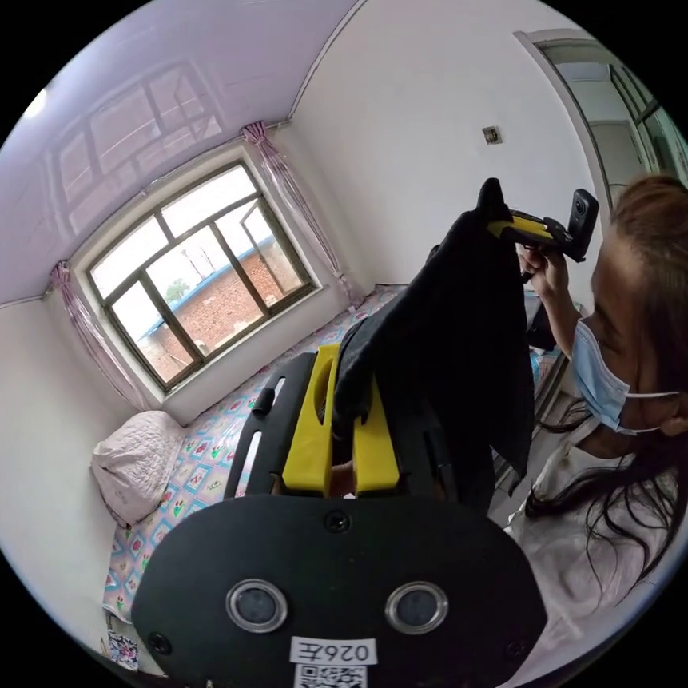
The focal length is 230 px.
Q1. please estimate depth for point x=336, y=512
I need it in cm. Number only.
A1. 4.8

Q2. Determine whether point x=356, y=505 is positioned at a distance of less than 2 cm from the camera. Write 1 for yes and 0 for no.
A2. 0

Q3. Please report the distance between the lens and point x=338, y=512. I need it in cm. Number only.
A3. 4.8

Q4. What's the distance to point x=316, y=510 from the camera position? I need it in cm. Number only.
A4. 4.8

Q5. Depth of point x=347, y=542 from the viewer? I need it in cm. Number only.
A5. 4.1

